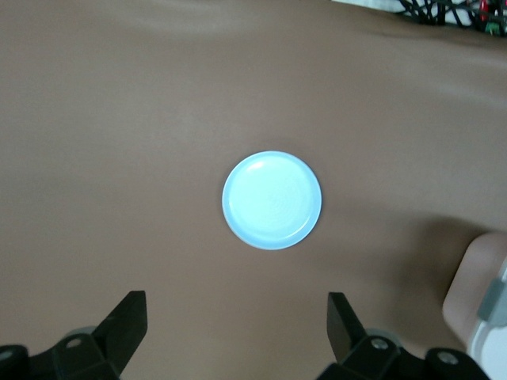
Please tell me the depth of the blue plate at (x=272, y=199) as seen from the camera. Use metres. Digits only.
0.589

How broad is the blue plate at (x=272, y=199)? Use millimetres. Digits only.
188

